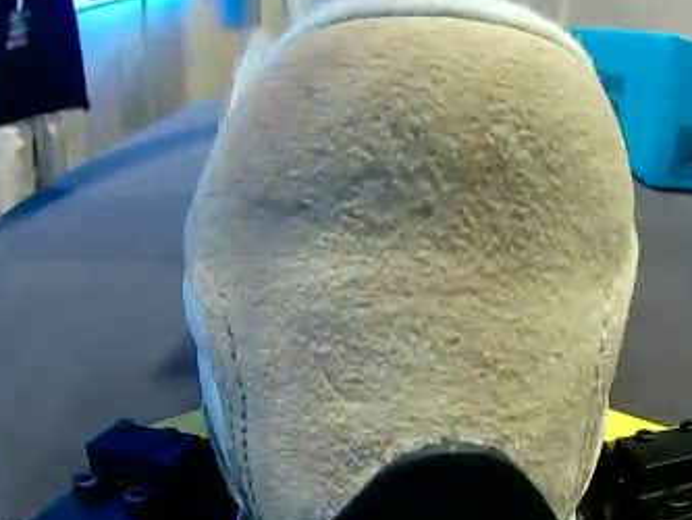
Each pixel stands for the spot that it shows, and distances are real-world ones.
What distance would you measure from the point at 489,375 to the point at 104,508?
72 mm

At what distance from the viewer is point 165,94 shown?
1893 millimetres

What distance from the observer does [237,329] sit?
0.219 ft

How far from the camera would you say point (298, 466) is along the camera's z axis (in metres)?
0.064

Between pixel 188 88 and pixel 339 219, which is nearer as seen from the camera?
pixel 339 219

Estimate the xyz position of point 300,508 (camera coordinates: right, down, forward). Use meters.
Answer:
(-0.009, 0.041, 0.064)

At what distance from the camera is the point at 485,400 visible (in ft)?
0.194

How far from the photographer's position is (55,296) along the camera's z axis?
0.220 m

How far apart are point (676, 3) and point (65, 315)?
2.078 metres

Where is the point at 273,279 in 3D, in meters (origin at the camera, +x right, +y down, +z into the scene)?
(-0.011, 0.003, 0.064)

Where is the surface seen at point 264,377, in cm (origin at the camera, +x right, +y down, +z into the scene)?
(-1.3, 1.8, 6.6)

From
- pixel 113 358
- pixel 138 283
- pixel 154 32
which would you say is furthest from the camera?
pixel 154 32

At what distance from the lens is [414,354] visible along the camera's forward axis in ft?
0.197

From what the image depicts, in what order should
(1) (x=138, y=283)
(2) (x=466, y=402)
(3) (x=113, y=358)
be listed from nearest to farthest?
(2) (x=466, y=402), (3) (x=113, y=358), (1) (x=138, y=283)

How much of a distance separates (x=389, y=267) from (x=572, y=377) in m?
0.035

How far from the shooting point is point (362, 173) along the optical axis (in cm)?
5.9

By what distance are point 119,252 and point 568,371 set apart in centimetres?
27.6

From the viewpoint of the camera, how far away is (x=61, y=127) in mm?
1164

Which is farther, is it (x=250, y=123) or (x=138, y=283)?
(x=138, y=283)

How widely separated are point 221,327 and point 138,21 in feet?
7.193

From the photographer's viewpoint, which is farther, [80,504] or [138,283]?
[138,283]

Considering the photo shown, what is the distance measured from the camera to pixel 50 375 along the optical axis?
0.162m

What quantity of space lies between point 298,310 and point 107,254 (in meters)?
0.254
